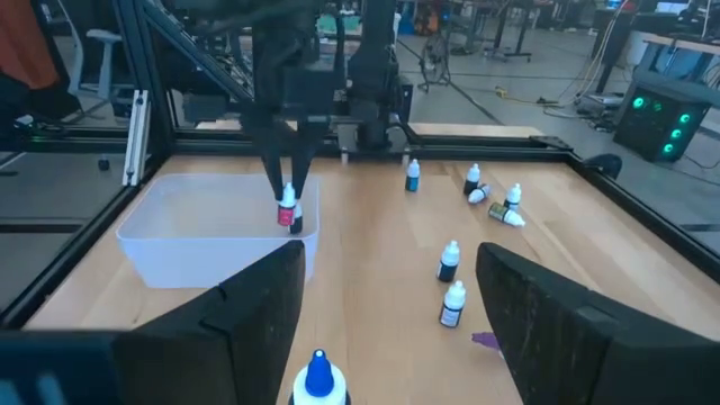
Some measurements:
[request] From the end effector's own viewpoint, up or down to point at the blue bottle at (318, 377)?
a. up
b. down
[reply] b.
[request] Is the blue bottle at (318, 377) on the gripper's right or left side?
a. left
b. right
[reply] a.
[request] 1 inch forward along the gripper axis — would that still leave it short of the blue bottle at (318, 377)?
a. No
b. Yes
[reply] b.
